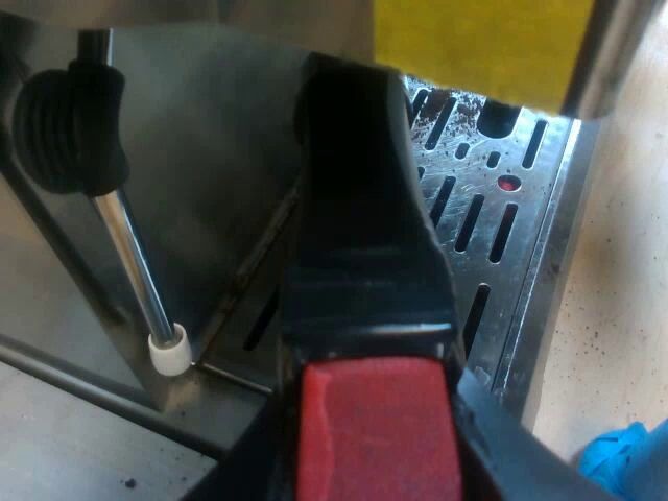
depth of the surface at (528, 291):
268 mm.
depth reading for the surface at (271, 403):
98 mm.
the surface at (464, 27) depth estimate:
69 mm.
the surface at (282, 188) range from camera:
293 mm.
